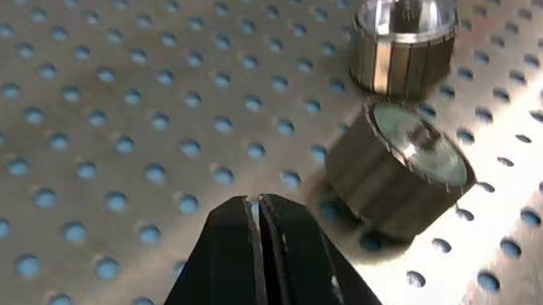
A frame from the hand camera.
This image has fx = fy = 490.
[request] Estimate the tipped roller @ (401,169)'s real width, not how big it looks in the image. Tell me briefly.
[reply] Around 3.6 cm across.
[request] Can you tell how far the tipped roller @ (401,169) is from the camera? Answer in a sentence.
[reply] I'd estimate 13.0 cm.
